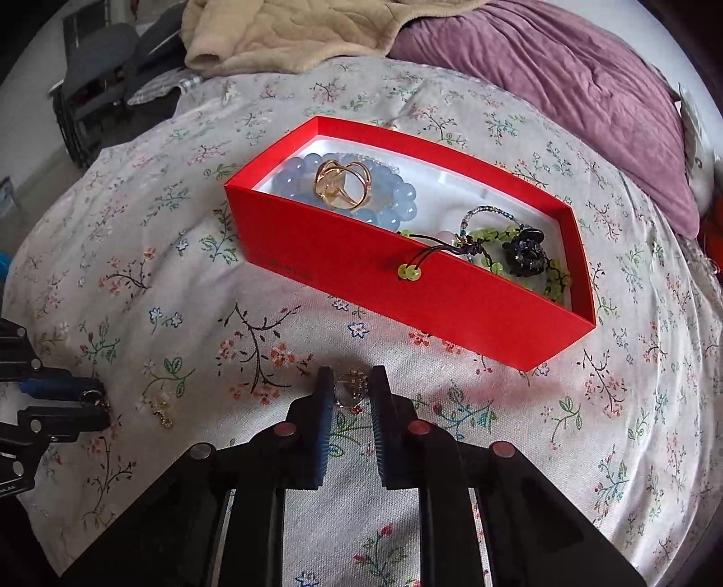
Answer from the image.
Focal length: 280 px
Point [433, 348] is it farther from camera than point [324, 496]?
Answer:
yes
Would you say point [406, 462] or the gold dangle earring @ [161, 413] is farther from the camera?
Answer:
the gold dangle earring @ [161, 413]
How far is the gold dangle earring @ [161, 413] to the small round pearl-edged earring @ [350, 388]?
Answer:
0.096 m
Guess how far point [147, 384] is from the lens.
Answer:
0.113 m
